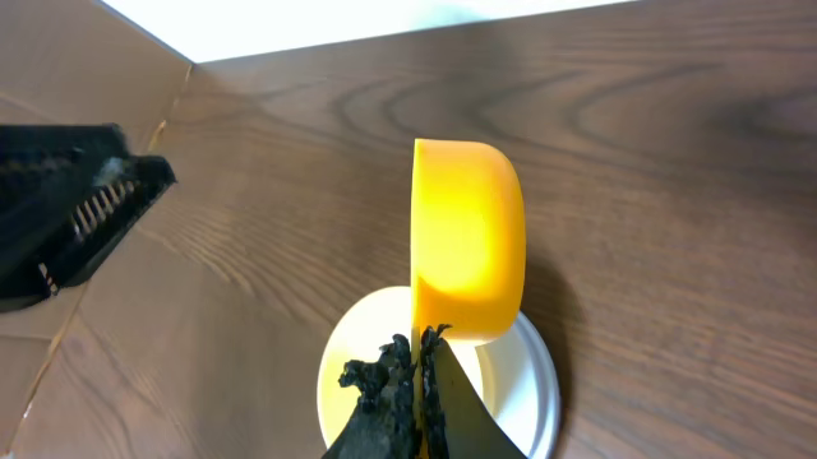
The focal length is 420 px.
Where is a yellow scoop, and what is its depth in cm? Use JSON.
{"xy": [466, 191], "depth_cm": 10.9}
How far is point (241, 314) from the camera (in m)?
0.488
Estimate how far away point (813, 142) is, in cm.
23.7
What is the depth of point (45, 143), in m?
0.158
